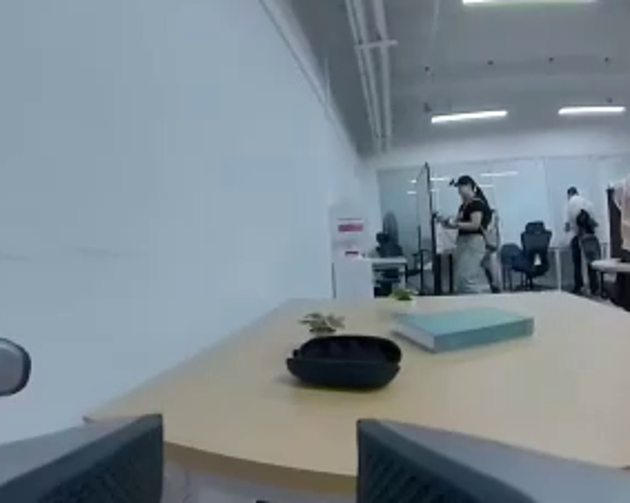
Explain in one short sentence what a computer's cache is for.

A cache keeps frequently used data close at hand so the computer can get to it faster.

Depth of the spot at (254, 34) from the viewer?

Approximately 1323 millimeters

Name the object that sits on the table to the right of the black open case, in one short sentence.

A teal book-like object is on the table to the right of the black case.

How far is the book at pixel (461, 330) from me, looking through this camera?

Approximately 617 millimeters

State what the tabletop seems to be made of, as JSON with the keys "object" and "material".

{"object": "tabletop", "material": "wood or wood laminate"}

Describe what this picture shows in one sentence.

A light wooden-looking table holds an open black case, a teal book-like object and small green plants, with people and office chairs in the background of a bright room.

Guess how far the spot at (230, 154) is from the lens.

Approximately 1009 millimeters

